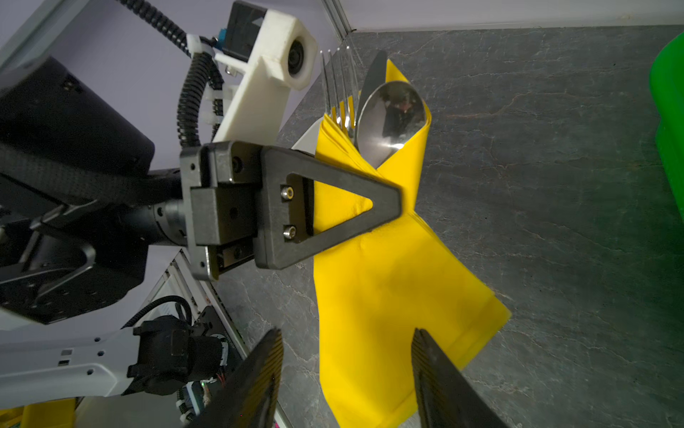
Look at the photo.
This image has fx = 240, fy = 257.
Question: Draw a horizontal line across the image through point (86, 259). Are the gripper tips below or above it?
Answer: Below

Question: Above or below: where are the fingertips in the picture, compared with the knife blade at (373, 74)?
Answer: Below

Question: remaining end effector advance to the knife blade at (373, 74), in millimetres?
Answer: 87 millimetres

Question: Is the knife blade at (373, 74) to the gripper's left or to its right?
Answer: Right

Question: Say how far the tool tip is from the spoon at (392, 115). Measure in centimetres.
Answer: 10.4 centimetres

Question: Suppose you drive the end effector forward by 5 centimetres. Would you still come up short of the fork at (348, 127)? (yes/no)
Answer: Yes

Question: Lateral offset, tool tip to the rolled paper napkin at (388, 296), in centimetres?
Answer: Right: 2.4 centimetres

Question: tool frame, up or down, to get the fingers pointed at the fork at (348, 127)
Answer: Up

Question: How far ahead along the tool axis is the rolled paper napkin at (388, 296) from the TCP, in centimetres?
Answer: 3.2 centimetres

